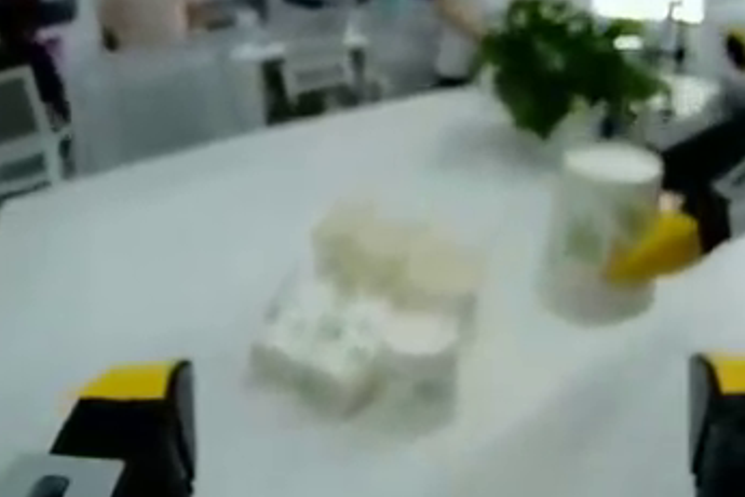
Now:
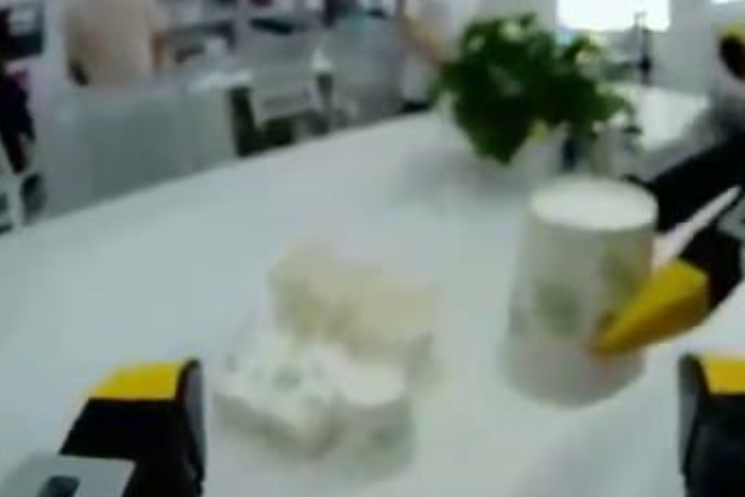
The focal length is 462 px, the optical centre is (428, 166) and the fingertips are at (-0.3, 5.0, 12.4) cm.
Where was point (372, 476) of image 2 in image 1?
[415, 430]
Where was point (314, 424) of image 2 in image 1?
[357, 376]
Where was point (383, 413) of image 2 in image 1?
[431, 364]
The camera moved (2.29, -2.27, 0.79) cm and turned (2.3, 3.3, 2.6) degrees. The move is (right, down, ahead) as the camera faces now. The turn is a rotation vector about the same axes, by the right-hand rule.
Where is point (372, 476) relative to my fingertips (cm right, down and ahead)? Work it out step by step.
Same point in image 1: (415, 430)
Lens distortion: too large to triangulate
Estimated depth ≈ 30.3 cm
Right of the camera ≈ -4.4 cm
Down from the camera ≈ 24.5 cm
Offset = (right, down, depth) - fingertips = (-4.4, 24.5, 30.3) - (-0.3, 5.0, 12.4) = (-4.1, 19.5, 17.9) cm
Would closing now pinch that exact spot? no
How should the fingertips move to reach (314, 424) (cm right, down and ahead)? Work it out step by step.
Same point in image 1: (357, 376)
Lens distortion: too large to triangulate
Estimated depth ≈ 30.9 cm
Right of the camera ≈ -8.8 cm
Down from the camera ≈ 20.0 cm
Offset = (right, down, depth) - fingertips = (-8.8, 20.0, 30.9) - (-0.3, 5.0, 12.4) = (-8.5, 15.0, 18.5) cm
Would closing now pinch that exact spot? no
